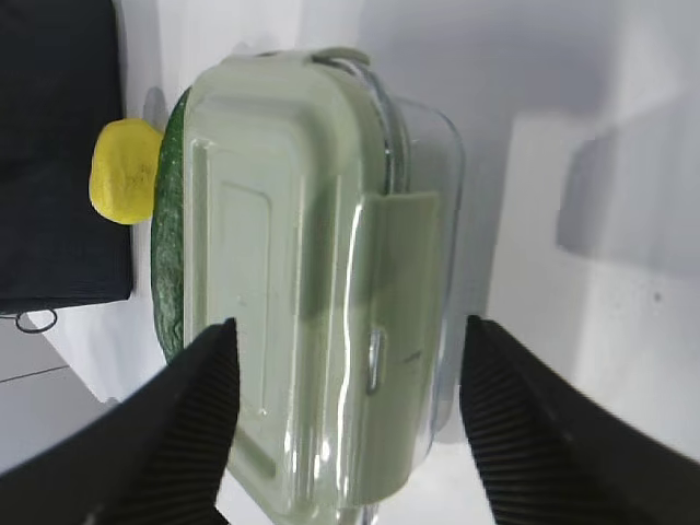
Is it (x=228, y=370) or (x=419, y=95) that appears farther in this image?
(x=419, y=95)

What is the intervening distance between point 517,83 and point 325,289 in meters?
0.08

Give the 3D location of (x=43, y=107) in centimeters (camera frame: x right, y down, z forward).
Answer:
(-20.5, -8.9, 35.8)

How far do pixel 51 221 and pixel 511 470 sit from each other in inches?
14.83

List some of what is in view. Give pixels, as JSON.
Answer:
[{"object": "lunch box", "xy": [296, 296]}]

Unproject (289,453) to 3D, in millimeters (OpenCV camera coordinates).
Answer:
(-18, 60, 152)

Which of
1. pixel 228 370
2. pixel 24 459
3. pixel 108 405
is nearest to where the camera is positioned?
pixel 228 370

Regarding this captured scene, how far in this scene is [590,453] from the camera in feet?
0.23

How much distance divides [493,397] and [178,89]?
11.46 inches

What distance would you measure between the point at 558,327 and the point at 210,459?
101mm

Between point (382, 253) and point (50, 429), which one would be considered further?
point (50, 429)

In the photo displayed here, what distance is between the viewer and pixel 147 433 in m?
0.07

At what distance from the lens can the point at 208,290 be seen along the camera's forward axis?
186mm

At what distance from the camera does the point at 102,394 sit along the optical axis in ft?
1.81

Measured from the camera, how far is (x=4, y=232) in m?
0.36

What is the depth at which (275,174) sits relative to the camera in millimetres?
140

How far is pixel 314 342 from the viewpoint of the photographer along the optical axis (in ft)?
0.46

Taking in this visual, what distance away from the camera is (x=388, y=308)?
0.13m
